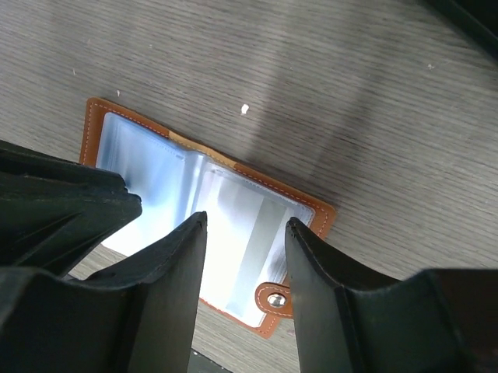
Distance from the claw tips to the brown card holder at 267,298 is estimated at 5 cm.
